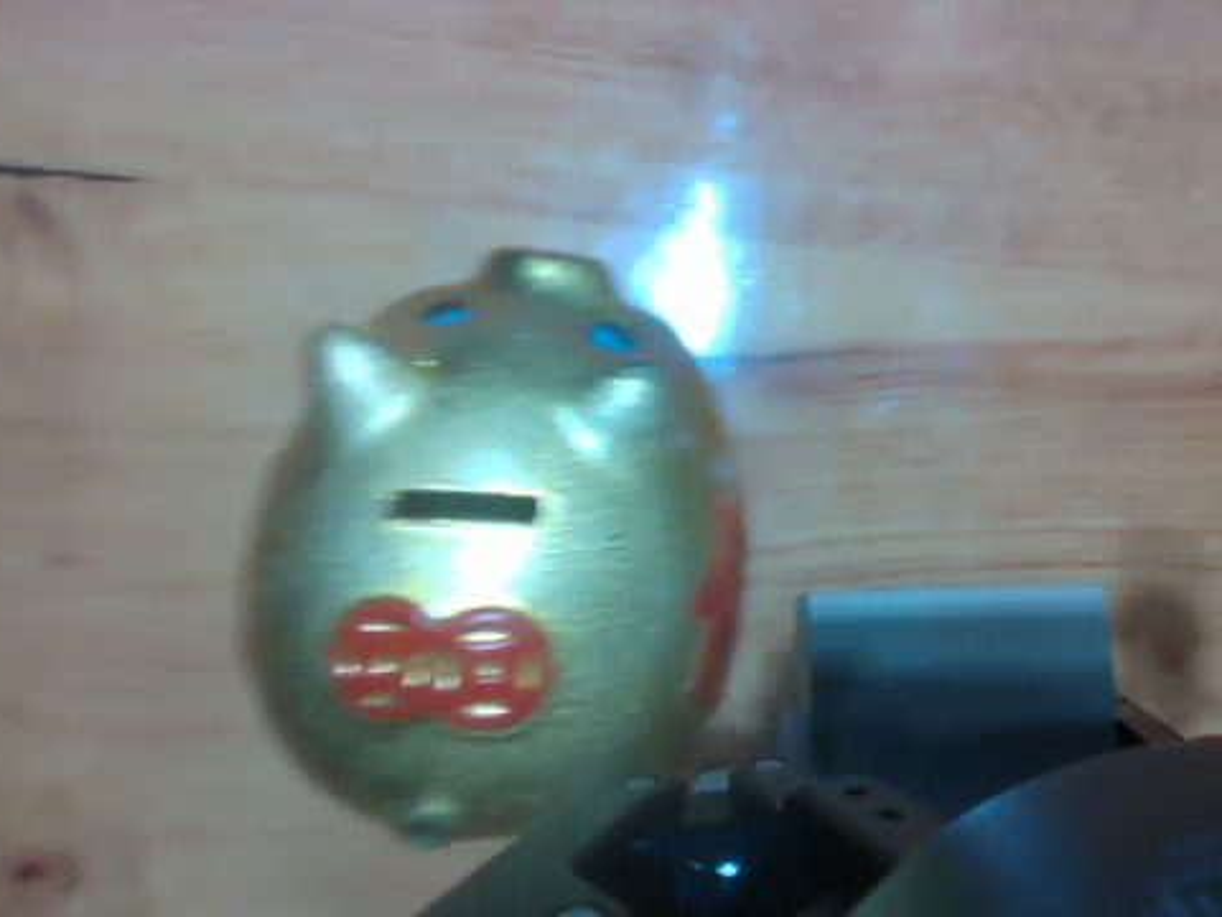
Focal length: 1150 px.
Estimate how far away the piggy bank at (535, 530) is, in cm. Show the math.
True size ≈ 13.2 cm
Edges: (247, 644), (730, 454)
Apparent size = √((730 − 247)² + (644 − 454)²) = 519 px
Depth = focal length × true size / apparent size = 1150 × 13.2 / 519 = 29.2 cm
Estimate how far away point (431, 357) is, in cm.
28.2
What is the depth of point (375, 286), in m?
0.39
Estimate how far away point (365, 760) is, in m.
0.27
